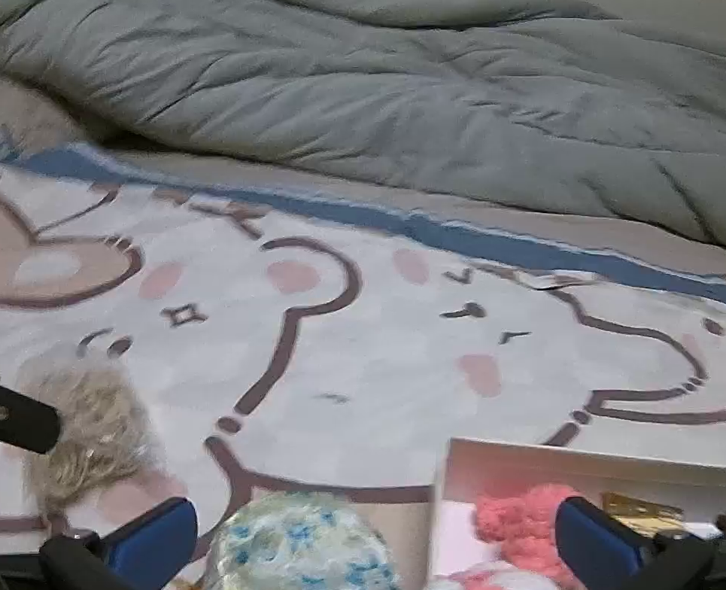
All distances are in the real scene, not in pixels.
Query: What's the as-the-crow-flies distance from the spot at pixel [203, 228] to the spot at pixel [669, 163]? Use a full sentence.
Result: From the spot at pixel [203, 228] to the spot at pixel [669, 163] it is 57.9 cm.
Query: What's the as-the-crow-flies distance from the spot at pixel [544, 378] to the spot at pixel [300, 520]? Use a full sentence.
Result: From the spot at pixel [544, 378] to the spot at pixel [300, 520] it is 22.0 cm.
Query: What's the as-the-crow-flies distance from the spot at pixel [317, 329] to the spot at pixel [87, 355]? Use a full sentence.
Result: From the spot at pixel [317, 329] to the spot at pixel [87, 355] it is 16.6 cm.
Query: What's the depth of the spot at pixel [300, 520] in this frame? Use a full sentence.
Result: The spot at pixel [300, 520] lies at roughly 24.4 cm from the camera.
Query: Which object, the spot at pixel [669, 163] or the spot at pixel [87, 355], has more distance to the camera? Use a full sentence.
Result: When the spot at pixel [669, 163] and the spot at pixel [87, 355] are compared by camera distance, the farther is the spot at pixel [669, 163].
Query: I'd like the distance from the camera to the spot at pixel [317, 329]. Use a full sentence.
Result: The photo places the spot at pixel [317, 329] at a depth of 40.2 cm.
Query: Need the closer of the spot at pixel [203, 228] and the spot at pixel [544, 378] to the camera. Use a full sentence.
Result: In this photo, of the spot at pixel [203, 228] and the spot at pixel [544, 378], the one closer to the camera is the spot at pixel [544, 378].
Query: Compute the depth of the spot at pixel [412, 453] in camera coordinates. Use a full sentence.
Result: The spot at pixel [412, 453] is at a depth of 32.1 cm.
